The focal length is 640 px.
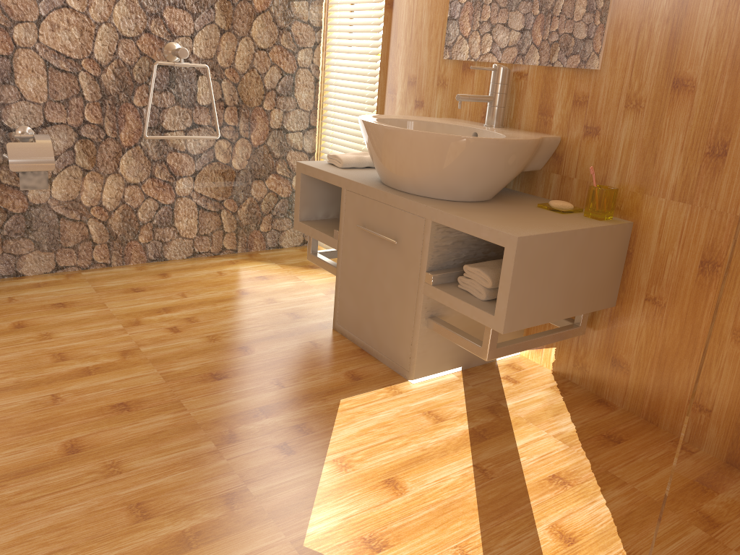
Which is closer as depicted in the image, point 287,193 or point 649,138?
point 649,138

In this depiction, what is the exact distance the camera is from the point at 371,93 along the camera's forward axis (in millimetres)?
2866

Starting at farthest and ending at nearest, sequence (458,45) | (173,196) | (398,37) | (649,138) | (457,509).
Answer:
(173,196)
(398,37)
(458,45)
(649,138)
(457,509)

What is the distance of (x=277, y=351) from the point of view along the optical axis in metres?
2.17

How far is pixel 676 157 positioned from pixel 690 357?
557 millimetres

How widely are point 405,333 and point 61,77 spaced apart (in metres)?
1.68

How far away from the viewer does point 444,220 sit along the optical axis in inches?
71.5

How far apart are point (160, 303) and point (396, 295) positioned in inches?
39.8

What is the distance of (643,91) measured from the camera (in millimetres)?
1807

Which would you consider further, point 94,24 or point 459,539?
point 94,24

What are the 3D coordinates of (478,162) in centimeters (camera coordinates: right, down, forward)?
(31, -33, 186)

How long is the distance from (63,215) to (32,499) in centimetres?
155

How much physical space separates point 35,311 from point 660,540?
2138 millimetres

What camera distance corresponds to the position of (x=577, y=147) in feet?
6.58

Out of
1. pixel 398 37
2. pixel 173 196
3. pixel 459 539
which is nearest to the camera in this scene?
pixel 459 539

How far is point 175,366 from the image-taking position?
2.02 m

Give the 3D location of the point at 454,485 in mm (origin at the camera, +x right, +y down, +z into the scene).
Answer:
(206, 504, 1553)

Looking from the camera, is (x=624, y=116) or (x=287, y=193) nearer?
(x=624, y=116)

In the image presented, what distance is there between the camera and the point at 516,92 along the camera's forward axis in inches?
85.7

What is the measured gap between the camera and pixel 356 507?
145 centimetres

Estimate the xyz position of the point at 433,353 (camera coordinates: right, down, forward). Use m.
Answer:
(0.20, 0.24, 2.04)

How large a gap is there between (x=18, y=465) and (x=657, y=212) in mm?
1779

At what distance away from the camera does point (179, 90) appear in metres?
2.76
